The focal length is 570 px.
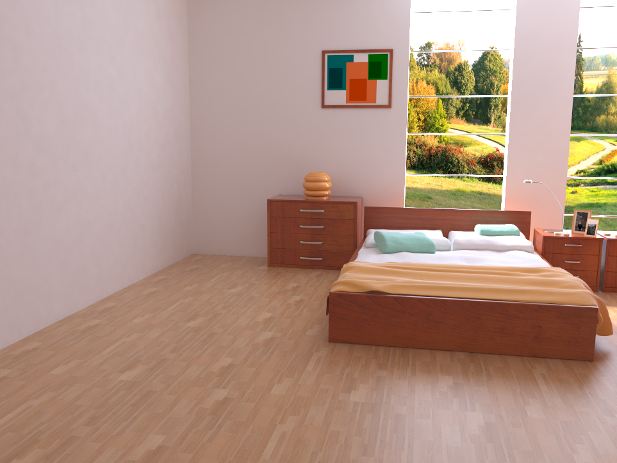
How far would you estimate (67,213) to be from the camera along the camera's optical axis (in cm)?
368

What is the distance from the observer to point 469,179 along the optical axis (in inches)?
281

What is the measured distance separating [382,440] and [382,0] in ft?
13.2

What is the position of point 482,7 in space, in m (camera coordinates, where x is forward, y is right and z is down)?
(6.80, 2.09, -2.69)

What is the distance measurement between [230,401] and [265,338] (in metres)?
0.80

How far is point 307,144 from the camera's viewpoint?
5.36 metres

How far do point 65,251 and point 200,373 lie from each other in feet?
4.75

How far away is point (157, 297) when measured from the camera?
4.18 m

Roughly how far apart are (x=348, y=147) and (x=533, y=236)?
186 centimetres

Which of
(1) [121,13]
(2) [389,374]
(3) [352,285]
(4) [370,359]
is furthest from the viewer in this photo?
(1) [121,13]

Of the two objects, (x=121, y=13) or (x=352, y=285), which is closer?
(x=352, y=285)

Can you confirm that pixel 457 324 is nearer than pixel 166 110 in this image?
Yes

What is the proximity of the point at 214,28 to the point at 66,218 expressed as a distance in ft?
8.47

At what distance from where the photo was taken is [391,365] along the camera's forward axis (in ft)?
9.64

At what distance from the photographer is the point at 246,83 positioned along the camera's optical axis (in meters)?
5.38

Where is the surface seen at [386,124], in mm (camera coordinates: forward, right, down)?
(5188, 716, -982)

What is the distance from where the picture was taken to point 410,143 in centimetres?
717

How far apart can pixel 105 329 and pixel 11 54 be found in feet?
5.41

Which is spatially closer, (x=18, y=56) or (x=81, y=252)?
(x=18, y=56)

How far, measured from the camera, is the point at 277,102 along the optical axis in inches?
211

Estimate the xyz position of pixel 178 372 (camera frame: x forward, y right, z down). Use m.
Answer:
(2.84, -0.65, 0.70)

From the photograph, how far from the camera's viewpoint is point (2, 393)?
2606mm

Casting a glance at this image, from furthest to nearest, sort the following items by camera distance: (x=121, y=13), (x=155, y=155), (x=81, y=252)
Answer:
(x=155, y=155) → (x=121, y=13) → (x=81, y=252)
